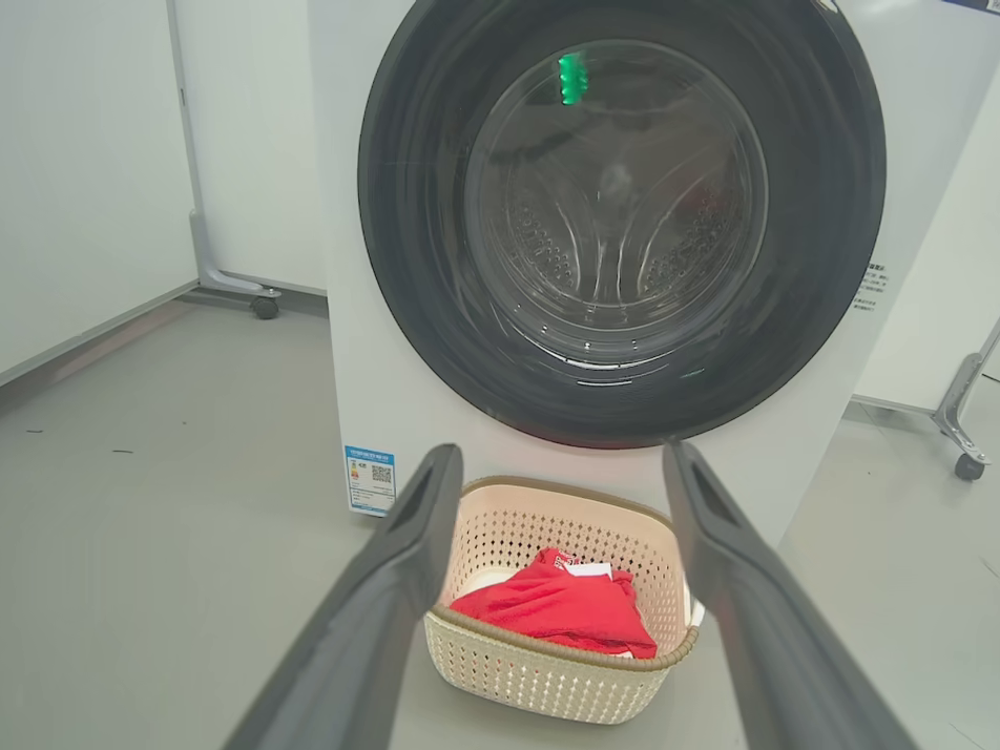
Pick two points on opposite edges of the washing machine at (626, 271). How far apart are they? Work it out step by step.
True size ~ 58.1 cm
Endpoints: (328, 271), (909, 271)
Apparent size = 909 - 328 = 581 px
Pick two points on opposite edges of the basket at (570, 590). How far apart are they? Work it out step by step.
True size ~ 23.9 cm
Endpoints: (537, 712), (598, 493)
Apparent size = sqrt((598 - 537)**2 + (712 - 493)**2) = 227 px
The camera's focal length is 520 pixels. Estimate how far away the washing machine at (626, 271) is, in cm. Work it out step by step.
Distance from the camera = focal length * true size / apparent size = 520 * 58.1 / 581 = 52.0 cm
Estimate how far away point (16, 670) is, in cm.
46.3
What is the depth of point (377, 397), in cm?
61.9
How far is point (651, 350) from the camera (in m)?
0.547
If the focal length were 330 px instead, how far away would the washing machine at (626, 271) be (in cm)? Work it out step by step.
Distance from the camera = focal length * true size / apparent size = 330 * 58.1 / 581 = 33.0 cm
